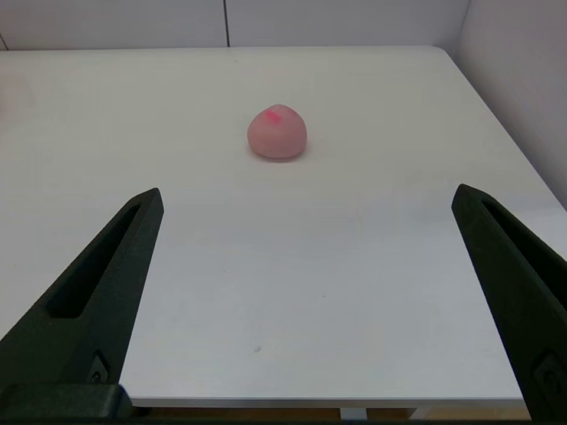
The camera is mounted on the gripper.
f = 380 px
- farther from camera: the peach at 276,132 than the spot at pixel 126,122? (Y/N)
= N
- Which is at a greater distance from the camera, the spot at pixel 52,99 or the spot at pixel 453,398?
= spot at pixel 52,99
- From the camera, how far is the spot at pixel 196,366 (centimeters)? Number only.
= 25.9
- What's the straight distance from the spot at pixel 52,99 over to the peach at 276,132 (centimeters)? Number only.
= 36.8
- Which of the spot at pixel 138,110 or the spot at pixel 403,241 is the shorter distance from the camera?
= spot at pixel 403,241
